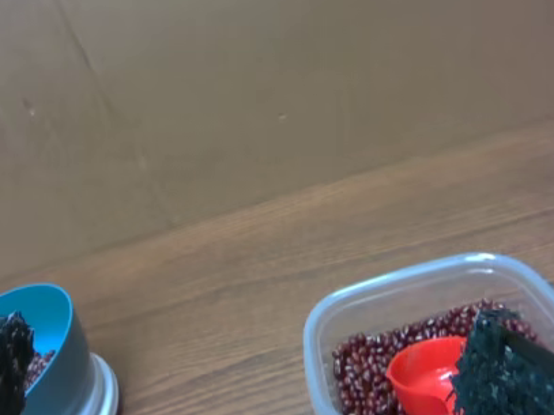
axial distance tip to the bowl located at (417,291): 18.6 cm
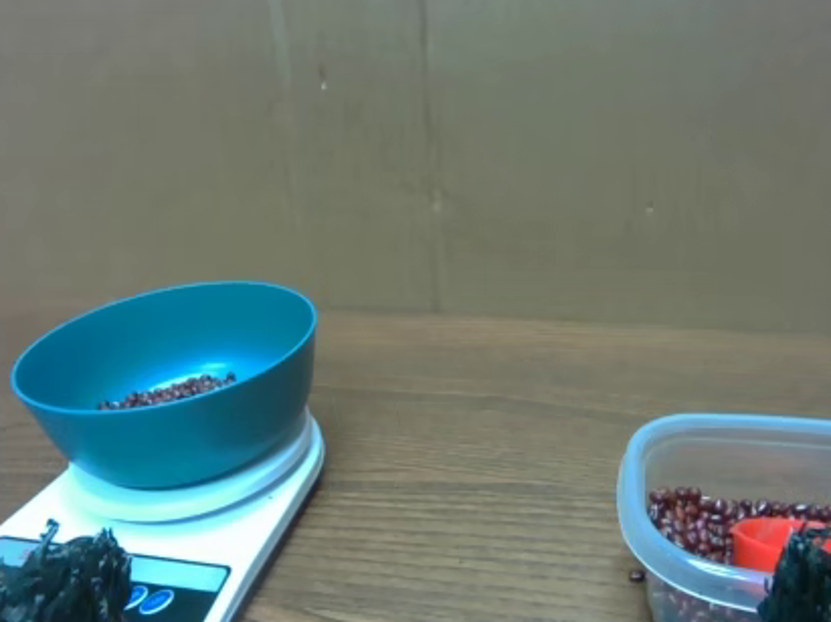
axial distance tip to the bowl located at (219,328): 34.9 cm
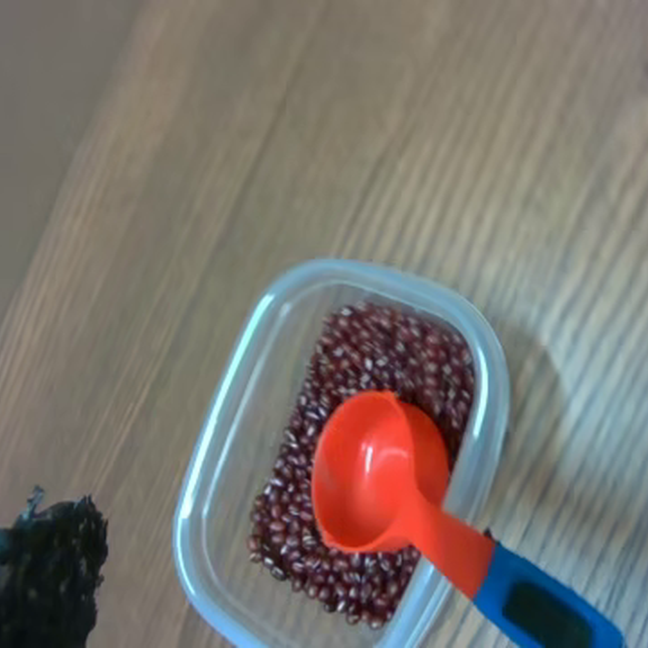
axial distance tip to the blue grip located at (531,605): 4.6 cm
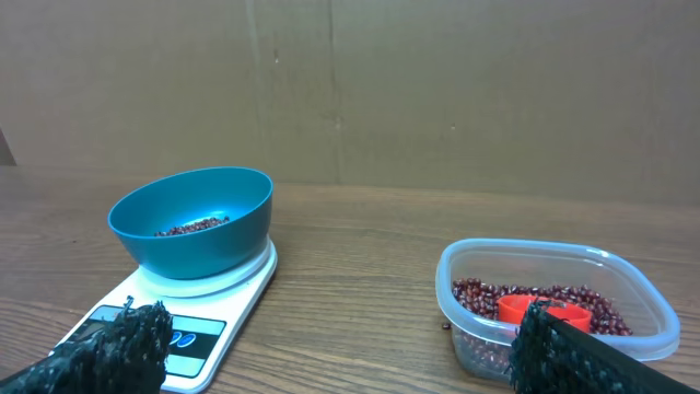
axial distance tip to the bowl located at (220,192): 34.9 cm
